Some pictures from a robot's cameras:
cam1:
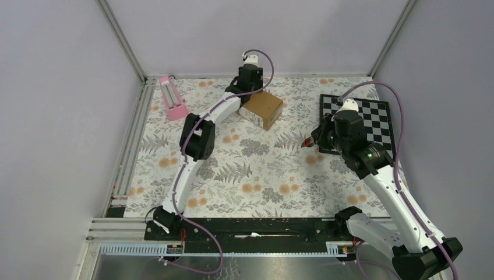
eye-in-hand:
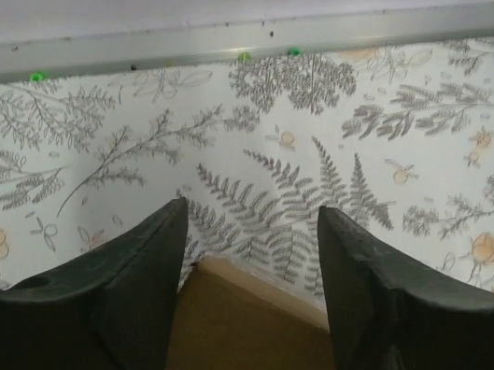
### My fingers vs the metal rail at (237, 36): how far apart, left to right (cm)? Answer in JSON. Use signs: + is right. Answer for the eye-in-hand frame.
{"right_cm": -1.4}

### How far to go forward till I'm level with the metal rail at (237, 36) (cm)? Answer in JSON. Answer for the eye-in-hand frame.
{"answer_cm": 15.4}

